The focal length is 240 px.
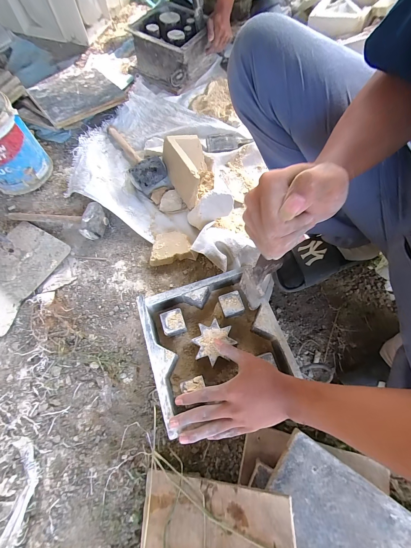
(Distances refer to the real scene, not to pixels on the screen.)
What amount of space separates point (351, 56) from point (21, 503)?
906mm

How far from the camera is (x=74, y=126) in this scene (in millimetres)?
779

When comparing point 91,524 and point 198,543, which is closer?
point 198,543

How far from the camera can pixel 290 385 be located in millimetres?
333

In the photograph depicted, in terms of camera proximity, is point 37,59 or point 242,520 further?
point 37,59

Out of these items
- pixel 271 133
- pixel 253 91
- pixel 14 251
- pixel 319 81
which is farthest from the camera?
pixel 14 251

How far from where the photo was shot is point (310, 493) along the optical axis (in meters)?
0.38

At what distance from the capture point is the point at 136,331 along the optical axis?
0.55 metres

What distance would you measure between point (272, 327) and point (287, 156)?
0.31 meters

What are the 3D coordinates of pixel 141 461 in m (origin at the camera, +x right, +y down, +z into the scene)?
(-0.121, 0.354, 0.456)

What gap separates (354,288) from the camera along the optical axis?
576 mm

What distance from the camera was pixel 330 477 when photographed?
0.39 meters

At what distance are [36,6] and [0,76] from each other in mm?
328

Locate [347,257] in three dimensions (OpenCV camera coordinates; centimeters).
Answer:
(32.1, -3.7, 54.1)

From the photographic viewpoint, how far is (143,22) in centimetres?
79.5

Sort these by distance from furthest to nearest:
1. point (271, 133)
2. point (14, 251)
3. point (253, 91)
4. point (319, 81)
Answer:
point (14, 251)
point (271, 133)
point (253, 91)
point (319, 81)

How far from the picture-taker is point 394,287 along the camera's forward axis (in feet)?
1.41

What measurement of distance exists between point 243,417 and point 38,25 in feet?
4.74

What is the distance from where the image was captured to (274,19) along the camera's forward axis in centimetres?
34.3

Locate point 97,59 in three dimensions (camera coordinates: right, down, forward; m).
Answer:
(-0.400, -0.796, 0.890)

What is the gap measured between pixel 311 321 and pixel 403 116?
0.41 metres

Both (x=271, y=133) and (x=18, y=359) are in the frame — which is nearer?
(x=271, y=133)

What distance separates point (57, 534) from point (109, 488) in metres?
0.10
